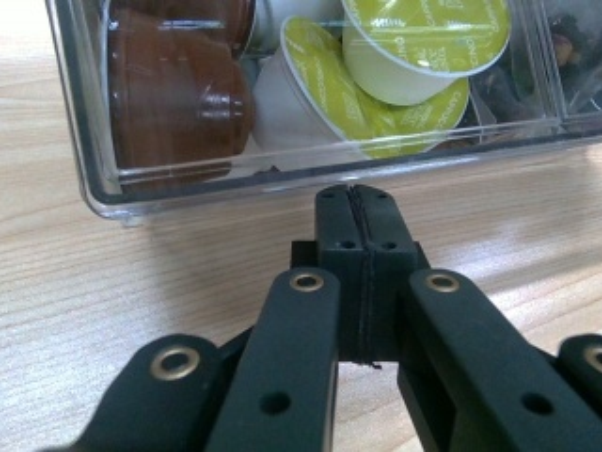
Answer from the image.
1. Tell me the distance from the camera to the surface at column 115, row 243. Reply in plain English.
Close to 162 mm.
2. Tell me the distance from the camera to the surface at column 64, row 172. Reply in plain English.
Close to 176 mm.
3. Tell me the distance from the camera to the surface at column 155, row 204. Reply in plain English.
Close to 89 mm.
4. Tell me the distance from the camera to the surface at column 316, row 324. Reply in plain English.
Close to 66 mm.
5. Tell me the distance from the camera to the surface at column 0, row 31. Reply in plain English.
Close to 213 mm.
